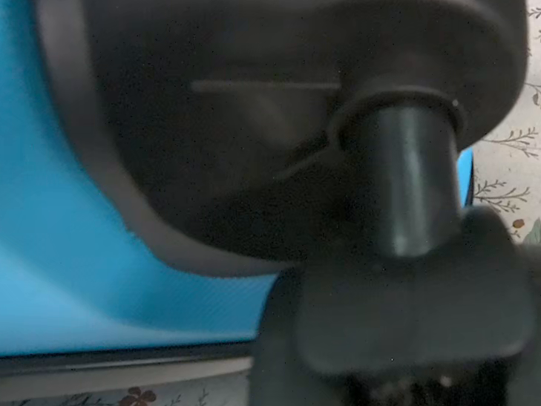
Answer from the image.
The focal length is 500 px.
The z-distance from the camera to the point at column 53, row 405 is 27.5 centimeters.
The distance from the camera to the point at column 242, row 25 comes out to 6.6 centimeters.
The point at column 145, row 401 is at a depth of 27.2 centimeters.
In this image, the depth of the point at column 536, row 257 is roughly 5.8 centimeters.
